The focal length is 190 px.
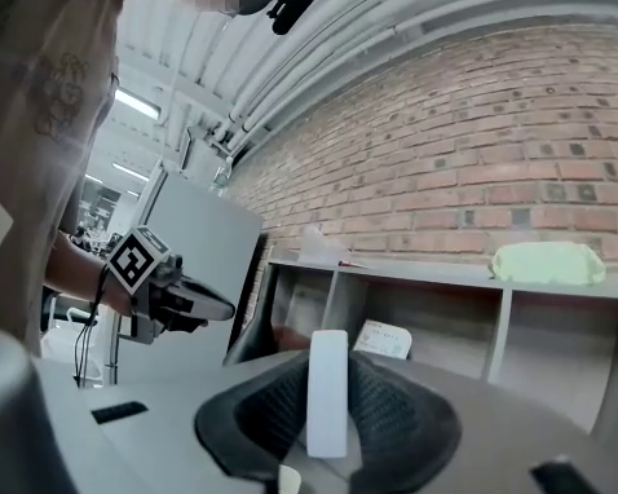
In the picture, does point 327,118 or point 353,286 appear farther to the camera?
point 327,118

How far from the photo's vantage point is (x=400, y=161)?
1.824 feet

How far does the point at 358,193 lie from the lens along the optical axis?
0.65 meters

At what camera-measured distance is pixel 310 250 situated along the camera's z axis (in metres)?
0.54

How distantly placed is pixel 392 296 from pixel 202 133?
119.50 inches

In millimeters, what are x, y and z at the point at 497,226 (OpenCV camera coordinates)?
(390, -48, 300)

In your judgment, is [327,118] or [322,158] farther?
[327,118]

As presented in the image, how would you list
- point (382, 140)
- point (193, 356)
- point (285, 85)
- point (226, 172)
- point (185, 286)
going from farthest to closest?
point (285, 85), point (226, 172), point (193, 356), point (382, 140), point (185, 286)

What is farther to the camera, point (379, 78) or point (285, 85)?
point (285, 85)

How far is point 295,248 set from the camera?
825 mm

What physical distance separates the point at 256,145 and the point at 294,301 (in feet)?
7.19

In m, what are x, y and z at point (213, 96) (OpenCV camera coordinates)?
(-1.099, -1.682, 1.813)

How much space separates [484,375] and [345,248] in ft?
1.59

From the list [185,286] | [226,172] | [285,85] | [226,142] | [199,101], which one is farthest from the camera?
[226,142]

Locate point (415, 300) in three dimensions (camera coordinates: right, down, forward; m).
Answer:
(0.235, 0.119, 0.383)

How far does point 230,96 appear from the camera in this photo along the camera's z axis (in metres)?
1.84

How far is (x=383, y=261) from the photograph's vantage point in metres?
0.49

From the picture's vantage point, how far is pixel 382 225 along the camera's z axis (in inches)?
20.98

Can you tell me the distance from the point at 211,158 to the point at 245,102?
4.718 feet

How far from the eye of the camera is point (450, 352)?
29.1cm

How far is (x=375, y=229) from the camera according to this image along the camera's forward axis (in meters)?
0.55

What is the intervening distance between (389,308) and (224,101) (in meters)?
2.61

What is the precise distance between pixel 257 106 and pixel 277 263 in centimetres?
156.0
